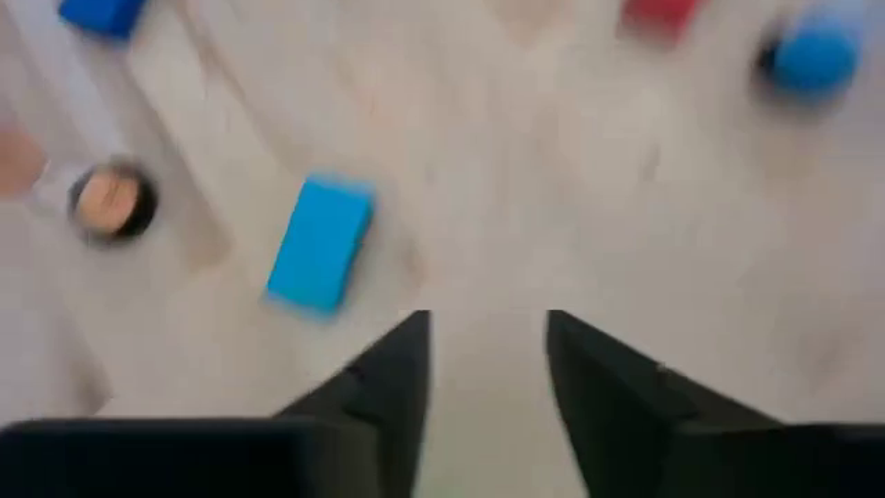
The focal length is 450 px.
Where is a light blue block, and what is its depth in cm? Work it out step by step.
Pixel: (321, 242)
Endpoints: (298, 309), (344, 180)
Apparent span = sqrt((344 - 298)**2 + (309 - 180)**2) = 137 px
True span ~ 6.6 cm
Distance from the camera = focal length * true span / apparent span = 450 * 6.6 / 137 = 21.7 cm
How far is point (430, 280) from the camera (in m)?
0.22
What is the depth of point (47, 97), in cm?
26.4
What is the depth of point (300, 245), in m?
0.22
